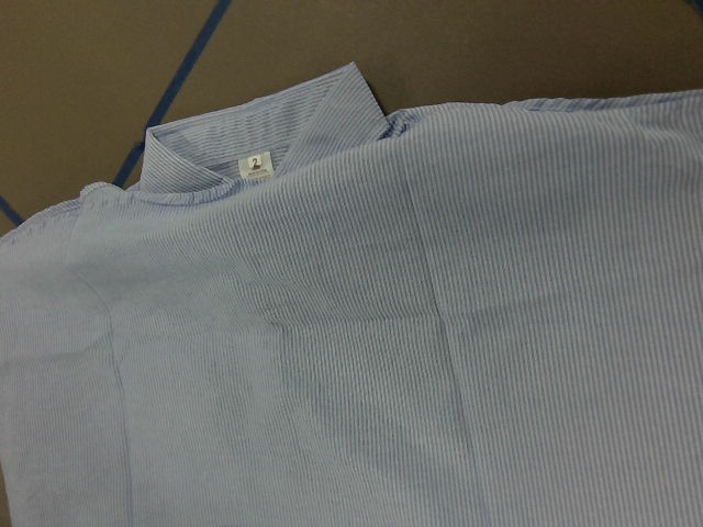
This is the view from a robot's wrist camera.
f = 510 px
closest to lens, the surface at (13, 200) or the surface at (674, 287): the surface at (674, 287)
the surface at (97, 146) observed depth: 15.5 in
far object the surface at (334, 75) vs the surface at (625, 416): the surface at (334, 75)
the surface at (219, 246) distance to camera: 12.7 in
depth to the surface at (321, 378): 12.5 in
the surface at (13, 200) to the surface at (674, 287) dist: 19.1 in
